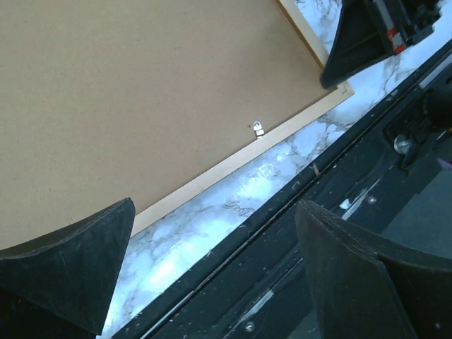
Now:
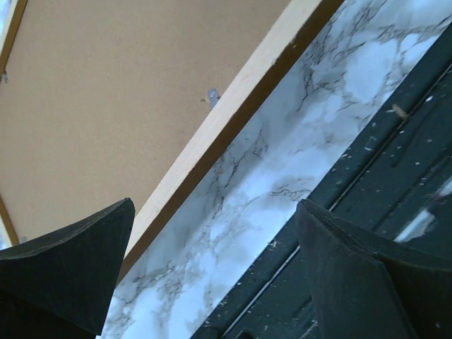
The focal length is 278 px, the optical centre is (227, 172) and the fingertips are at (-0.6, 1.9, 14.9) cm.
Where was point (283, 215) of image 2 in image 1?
[228, 227]
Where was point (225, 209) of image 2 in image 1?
[178, 212]
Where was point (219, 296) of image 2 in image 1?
[143, 304]
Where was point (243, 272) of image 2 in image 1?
[176, 278]
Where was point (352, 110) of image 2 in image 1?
[294, 158]
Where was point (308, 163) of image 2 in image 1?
[258, 188]
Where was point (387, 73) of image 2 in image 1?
[318, 142]
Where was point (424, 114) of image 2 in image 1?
[331, 174]
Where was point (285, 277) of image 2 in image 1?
[216, 284]
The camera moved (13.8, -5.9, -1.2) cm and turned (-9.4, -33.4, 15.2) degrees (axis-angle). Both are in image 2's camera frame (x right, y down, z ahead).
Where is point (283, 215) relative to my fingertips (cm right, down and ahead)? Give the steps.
Match in image 1: (228, 227)
Lens distortion: small
Corrected for the turn = (228, 227) rotated by (9.4, 33.4, -15.2) degrees = (420, 159)
Disparity in x = 420 - 283 = 137 px
Pixels from centre = 420 - 227 = 193 px
Depth = (focal length * move right - pixels from centre * move ahead) / disparity = (278 * 13.8 - 193 * (-1.2)) / 137 = (3836.4 - (-231.6)) / 137 = 4068 / 137 = 29.7 cm
Right of the camera = (x - centre x) * depth / focal length = (283 - 227) * 29.7 / 278 = 6.0 cm
Down from the camera = (y - centre y) * depth / focal length = (215 - 172) * 29.7 / 278 = 4.6 cm
From the fingertips = (right, down, depth) - fingertips = (6.0, 4.6, 29.7) - (-0.6, 1.9, 14.9) = (6.6, 2.7, 14.8) cm
Between the fingers? no
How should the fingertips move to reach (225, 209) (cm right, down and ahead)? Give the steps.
Match in image 1: (178, 212)
Lens distortion: small
Corrected for the turn = (178, 212) rotated by (9.4, 33.4, -15.2) degrees = (352, 156)
Disparity in x = 352 - 225 = 127 px
Pixels from centre = 352 - 227 = 125 px
Depth = (focal length * move right - pixels from centre * move ahead) / disparity = (278 * 13.8 - 125 * (-1.2)) / 127 = (3836.4 - (-150)) / 127 = 3986.4 / 127 = 31.4 cm
Right of the camera = (x - centre x) * depth / focal length = (225 - 227) * 31.4 / 278 = -0.2 cm
Down from the camera = (y - centre y) * depth / focal length = (209 - 172) * 31.4 / 278 = 4.2 cm
From the fingertips = (right, down, depth) - fingertips = (-0.2, 4.2, 31.4) - (-0.6, 1.9, 14.9) = (0.4, 2.3, 16.5) cm
Between the fingers? no
